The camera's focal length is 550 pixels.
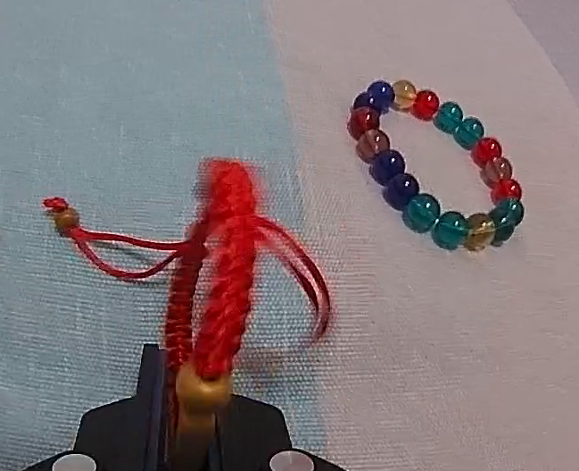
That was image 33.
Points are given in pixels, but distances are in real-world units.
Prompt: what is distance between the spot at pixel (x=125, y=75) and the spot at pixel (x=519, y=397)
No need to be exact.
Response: ~15 centimeters

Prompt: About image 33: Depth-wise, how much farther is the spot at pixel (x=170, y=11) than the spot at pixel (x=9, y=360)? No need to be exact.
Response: ~9 centimeters

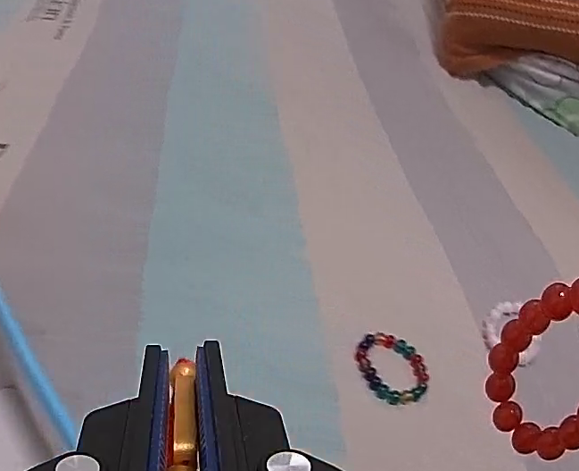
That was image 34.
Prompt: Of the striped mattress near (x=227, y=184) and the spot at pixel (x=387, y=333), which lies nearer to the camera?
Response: the spot at pixel (x=387, y=333)

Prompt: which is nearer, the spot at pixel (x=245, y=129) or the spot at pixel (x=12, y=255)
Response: the spot at pixel (x=12, y=255)

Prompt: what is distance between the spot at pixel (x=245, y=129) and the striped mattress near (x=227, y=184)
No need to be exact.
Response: ~12 centimeters

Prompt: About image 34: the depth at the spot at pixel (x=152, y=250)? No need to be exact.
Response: ~48 centimeters

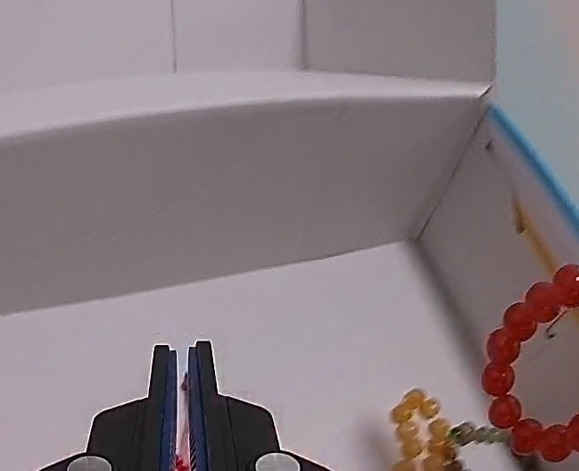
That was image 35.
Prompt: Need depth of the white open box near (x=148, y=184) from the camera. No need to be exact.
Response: ~23 centimeters

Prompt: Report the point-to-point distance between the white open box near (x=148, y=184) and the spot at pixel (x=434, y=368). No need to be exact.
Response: ~19 centimeters

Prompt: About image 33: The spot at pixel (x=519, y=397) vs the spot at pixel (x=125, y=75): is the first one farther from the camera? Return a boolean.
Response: false

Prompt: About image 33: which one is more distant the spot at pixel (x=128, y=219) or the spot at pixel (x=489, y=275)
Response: the spot at pixel (x=489, y=275)

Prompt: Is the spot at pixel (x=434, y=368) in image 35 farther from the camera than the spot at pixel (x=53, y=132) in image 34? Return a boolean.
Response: false

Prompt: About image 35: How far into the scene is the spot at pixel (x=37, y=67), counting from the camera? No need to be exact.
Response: ~37 centimeters

